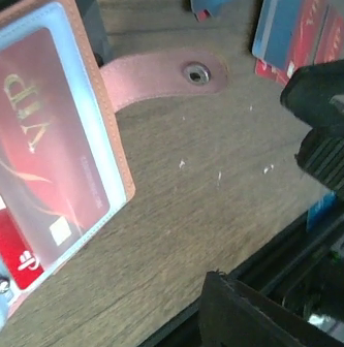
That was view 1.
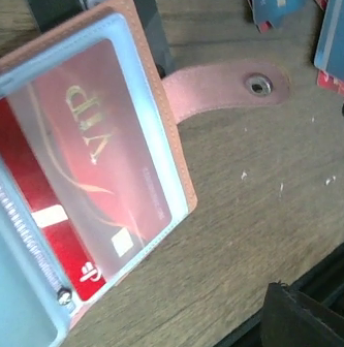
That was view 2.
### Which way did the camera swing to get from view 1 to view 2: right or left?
left

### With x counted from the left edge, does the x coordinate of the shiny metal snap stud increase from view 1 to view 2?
yes

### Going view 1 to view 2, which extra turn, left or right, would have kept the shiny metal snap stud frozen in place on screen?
right

